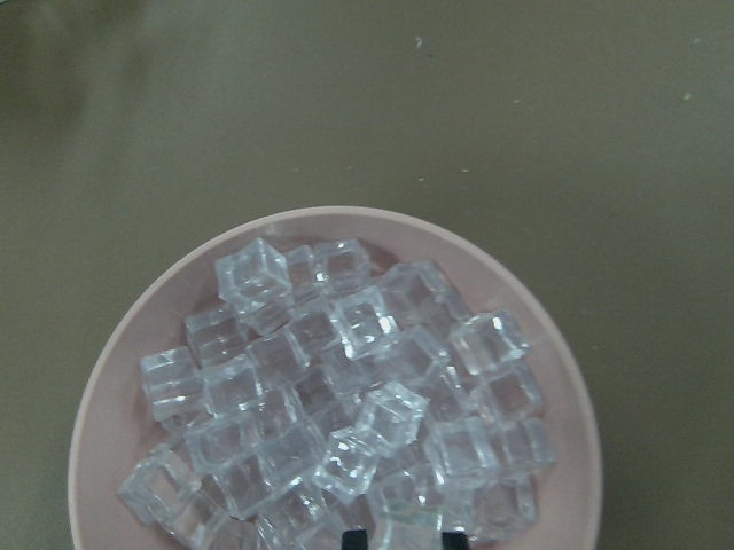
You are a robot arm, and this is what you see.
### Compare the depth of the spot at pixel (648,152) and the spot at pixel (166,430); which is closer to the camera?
spot at pixel (166,430)

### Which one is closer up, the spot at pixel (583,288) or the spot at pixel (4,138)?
spot at pixel (583,288)

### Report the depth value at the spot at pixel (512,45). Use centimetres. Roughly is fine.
31

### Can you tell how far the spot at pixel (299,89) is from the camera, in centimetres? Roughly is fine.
33

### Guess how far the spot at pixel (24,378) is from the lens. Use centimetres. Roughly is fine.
32

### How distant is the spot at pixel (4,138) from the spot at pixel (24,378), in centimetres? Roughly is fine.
16

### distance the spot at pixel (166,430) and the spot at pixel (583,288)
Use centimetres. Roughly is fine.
22

